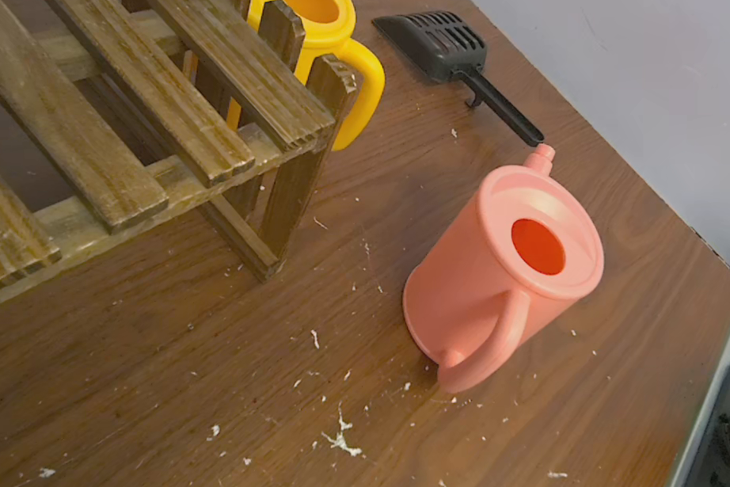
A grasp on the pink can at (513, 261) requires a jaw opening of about 3.4 in.
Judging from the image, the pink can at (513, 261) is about 6.0 in long.
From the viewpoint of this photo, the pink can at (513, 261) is 12.5 in away.
